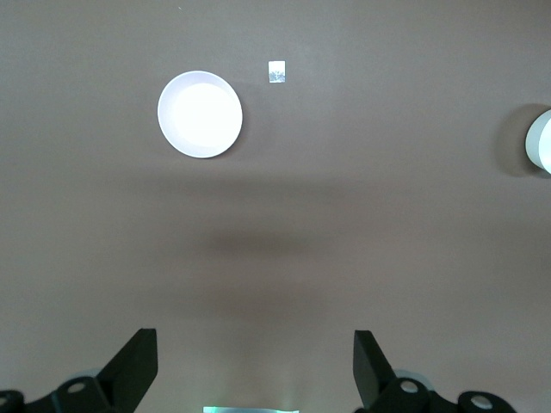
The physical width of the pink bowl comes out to 12.6 centimeters.
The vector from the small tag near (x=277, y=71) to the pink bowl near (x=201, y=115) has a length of 13.4 centimeters.
